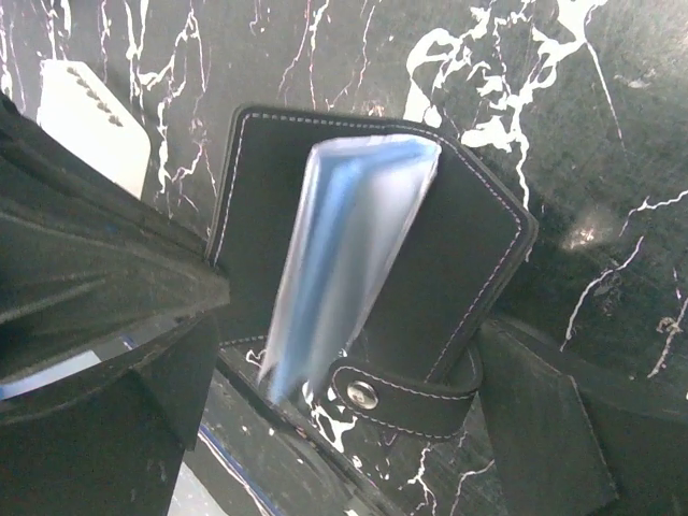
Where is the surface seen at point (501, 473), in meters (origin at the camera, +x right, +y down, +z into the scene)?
(0.041, 0.056, 0.119)

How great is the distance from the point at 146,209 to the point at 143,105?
0.18 meters

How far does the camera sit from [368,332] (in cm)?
16.0

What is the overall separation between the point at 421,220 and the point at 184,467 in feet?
1.15

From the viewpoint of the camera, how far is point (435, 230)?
0.14 metres

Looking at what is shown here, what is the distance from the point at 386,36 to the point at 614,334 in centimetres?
13.9

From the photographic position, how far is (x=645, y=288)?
0.484 feet

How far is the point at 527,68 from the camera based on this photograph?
0.506 ft

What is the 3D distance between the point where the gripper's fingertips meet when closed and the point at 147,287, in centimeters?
6.4

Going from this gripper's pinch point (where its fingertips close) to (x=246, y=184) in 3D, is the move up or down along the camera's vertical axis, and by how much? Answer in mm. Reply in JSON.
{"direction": "up", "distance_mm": 43}

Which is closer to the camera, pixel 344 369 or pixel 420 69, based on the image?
pixel 344 369

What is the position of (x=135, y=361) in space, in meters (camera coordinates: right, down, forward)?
(-0.045, 0.022, 0.100)

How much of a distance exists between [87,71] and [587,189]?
1.094ft

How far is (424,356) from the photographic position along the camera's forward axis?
0.15 m

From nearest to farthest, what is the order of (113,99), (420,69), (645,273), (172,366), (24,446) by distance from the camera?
(24,446) < (172,366) < (645,273) < (420,69) < (113,99)

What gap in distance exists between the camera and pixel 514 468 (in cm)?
10.9

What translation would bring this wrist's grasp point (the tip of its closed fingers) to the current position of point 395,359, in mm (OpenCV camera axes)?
(17, 13, 5)

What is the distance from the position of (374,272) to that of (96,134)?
0.812ft

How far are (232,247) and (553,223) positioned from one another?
111mm

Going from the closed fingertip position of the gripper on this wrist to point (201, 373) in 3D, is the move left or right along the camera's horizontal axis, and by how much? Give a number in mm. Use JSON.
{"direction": "left", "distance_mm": 41}

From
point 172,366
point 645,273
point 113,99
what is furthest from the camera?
point 113,99

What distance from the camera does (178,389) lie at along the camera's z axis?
115 mm

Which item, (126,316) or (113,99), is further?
(113,99)

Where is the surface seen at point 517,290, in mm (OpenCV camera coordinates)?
(65, 12, 175)

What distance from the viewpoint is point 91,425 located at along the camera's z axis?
7.6 cm

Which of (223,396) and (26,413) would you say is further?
(223,396)

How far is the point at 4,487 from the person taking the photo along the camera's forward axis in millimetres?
58
